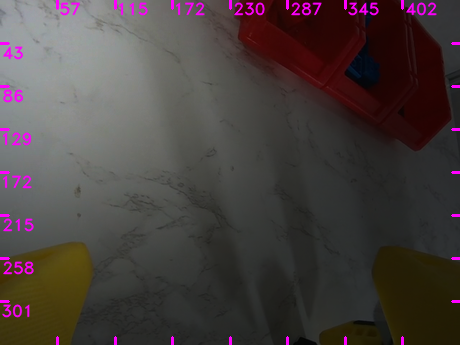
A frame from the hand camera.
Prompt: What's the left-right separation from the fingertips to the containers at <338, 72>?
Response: I'd say 12.2 centimetres to the right.

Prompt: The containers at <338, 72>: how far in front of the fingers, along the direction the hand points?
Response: I'd say 27.5 centimetres.

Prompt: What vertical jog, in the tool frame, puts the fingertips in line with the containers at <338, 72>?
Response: I'd say 1.2 centimetres up.

